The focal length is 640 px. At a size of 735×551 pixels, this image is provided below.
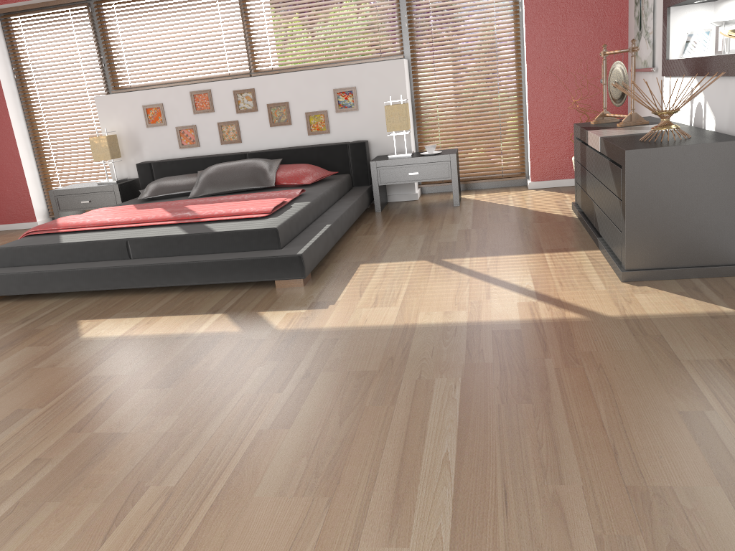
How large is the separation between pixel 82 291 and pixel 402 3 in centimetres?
357

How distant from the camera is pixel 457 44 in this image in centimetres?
555

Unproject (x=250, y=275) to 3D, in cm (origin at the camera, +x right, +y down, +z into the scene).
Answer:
(-64, 0, 347)

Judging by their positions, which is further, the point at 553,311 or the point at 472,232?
the point at 472,232

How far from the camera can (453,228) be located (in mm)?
4421

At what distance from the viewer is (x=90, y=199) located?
5.73 meters

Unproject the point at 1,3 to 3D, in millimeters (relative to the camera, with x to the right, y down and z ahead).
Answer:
(-3382, -2519, 5887)

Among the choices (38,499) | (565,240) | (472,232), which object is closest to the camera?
(38,499)

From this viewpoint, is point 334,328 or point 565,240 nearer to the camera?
point 334,328

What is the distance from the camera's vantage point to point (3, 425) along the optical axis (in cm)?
224

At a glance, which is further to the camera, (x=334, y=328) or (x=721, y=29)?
(x=721, y=29)

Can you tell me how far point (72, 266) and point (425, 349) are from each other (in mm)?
2337

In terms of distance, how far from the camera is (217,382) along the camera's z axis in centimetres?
239

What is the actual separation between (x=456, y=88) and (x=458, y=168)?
2.69 ft

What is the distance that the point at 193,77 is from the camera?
5981mm

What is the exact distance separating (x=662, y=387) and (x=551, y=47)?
3.96m

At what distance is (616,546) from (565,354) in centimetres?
99

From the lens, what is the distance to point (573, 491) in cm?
155

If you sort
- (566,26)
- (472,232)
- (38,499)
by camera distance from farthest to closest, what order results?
(566,26) > (472,232) > (38,499)

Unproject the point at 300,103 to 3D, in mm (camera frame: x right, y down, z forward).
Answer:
(-590, -1511, 5594)

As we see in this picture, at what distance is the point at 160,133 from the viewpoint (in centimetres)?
589

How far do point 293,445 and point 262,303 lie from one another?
1.44 metres

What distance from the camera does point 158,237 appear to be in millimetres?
3673
